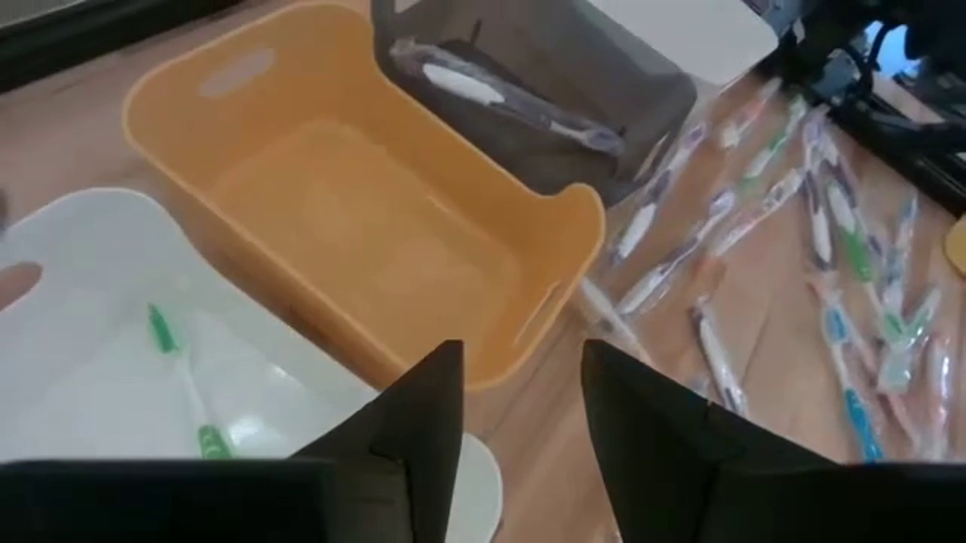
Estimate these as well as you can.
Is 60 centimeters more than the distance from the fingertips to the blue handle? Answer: Yes
